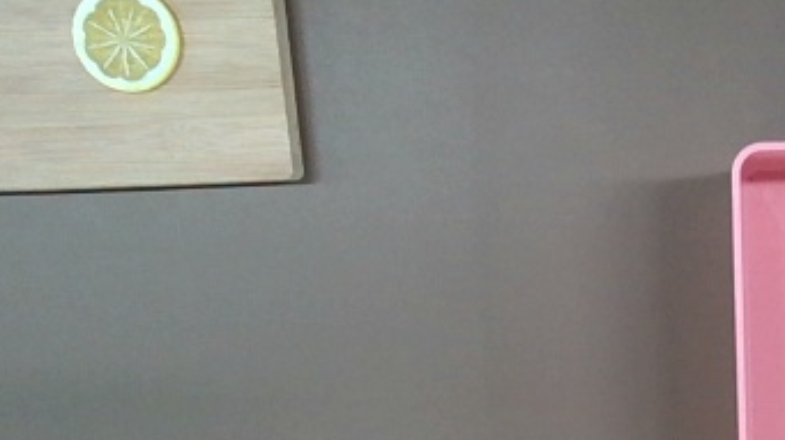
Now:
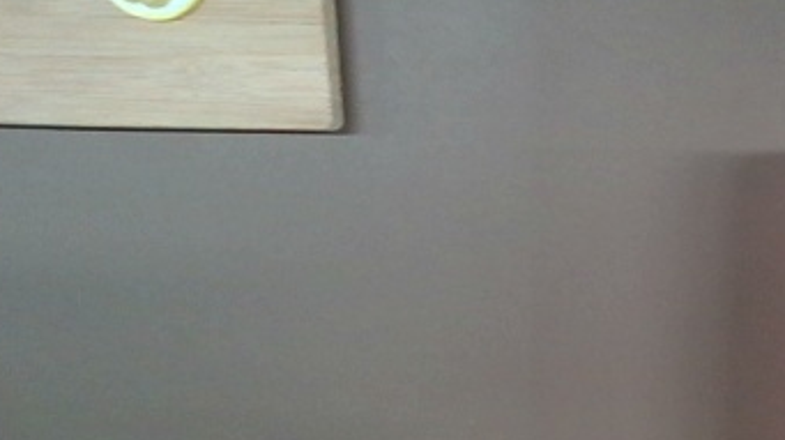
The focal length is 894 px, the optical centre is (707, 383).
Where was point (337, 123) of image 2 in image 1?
[297, 173]
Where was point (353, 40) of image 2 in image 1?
[309, 100]
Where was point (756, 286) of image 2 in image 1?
[683, 300]
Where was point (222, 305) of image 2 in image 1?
[199, 344]
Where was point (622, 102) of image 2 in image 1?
[552, 141]
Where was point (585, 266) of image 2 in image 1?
[527, 289]
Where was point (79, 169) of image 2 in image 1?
[68, 227]
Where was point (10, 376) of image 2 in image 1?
[7, 420]
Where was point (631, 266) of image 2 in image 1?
[569, 287]
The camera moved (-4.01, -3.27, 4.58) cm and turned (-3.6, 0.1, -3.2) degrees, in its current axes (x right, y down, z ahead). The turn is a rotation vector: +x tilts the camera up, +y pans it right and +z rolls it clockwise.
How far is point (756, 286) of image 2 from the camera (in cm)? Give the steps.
Match in image 1: (683, 300)
Lens distortion: small
Without the rotation = (683, 300) rotated by (3.6, -0.1, 3.2) degrees = (688, 242)
Disparity in x = 688 - 756 = -68 px
Pixels from centre = 688 - 707 = -19 px
Depth = (focal length × move right - pixels from centre × move ahead) / disparity = (894 × (-4.01) - (-19) × 4.58) / (-68) = (-3584.94 - (-87.02)) / (-68) = -3497.92 / (-68) = 51.4 cm
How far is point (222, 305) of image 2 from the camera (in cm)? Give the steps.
Match in image 1: (199, 344)
Lens distortion: small
Without the rotation = (199, 344) rotated by (3.6, -0.1, 3.2) degrees = (199, 259)
Disparity in y = 259 - 305 = -46 px
Pixels from centre = 259 - 383 = -124 px
Depth = (focal length × move down - pixels from centre × move ahead) / disparity = (894 × (-3.27) - (-124) × 4.58) / (-46) = (-2923.38 - (-567.92)) / (-46) = -2355.46 / (-46) = 51.2 cm
